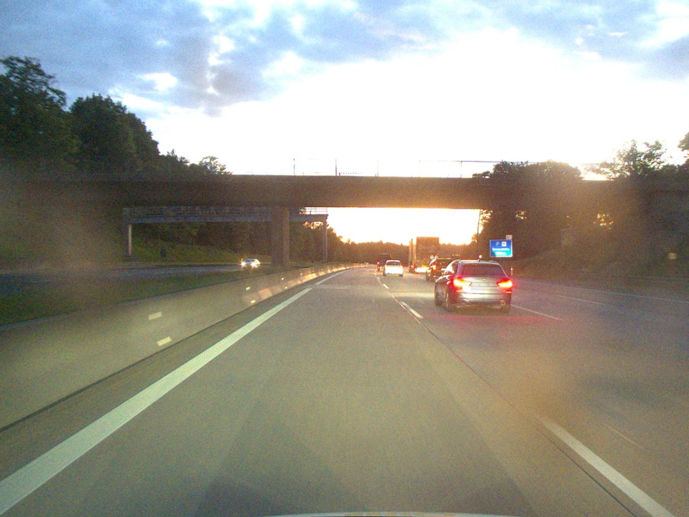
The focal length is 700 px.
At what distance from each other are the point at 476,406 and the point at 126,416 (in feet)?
11.2

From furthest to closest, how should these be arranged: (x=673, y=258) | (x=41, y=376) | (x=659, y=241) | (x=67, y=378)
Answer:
(x=659, y=241), (x=673, y=258), (x=67, y=378), (x=41, y=376)

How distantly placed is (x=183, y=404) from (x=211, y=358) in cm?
314

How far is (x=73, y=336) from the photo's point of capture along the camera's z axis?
8100mm

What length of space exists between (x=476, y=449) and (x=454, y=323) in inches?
408

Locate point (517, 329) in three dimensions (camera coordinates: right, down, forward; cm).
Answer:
(369, 145, 1475)

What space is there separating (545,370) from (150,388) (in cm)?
516

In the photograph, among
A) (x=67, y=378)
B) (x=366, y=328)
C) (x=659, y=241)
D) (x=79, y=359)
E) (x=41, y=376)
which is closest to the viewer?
(x=41, y=376)

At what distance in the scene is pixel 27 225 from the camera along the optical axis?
232 feet

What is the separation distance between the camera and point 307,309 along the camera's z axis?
776 inches

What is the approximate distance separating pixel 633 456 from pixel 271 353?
21.3 ft

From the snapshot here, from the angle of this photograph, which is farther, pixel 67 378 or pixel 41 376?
pixel 67 378

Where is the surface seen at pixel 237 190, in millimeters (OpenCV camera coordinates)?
(-6936, -4224, 45344)

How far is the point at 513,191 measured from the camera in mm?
45054

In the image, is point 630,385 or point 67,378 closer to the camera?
point 67,378

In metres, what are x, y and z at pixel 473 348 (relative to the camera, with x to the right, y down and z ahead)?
(2.15, 1.43, 11.53)

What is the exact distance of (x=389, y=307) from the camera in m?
20.7

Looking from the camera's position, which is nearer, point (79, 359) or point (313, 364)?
point (79, 359)

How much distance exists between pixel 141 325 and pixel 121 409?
13.0 ft

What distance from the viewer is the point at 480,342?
12.4 metres

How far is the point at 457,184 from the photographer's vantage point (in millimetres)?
44058

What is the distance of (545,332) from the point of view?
14168 mm

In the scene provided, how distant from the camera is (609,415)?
22.3ft
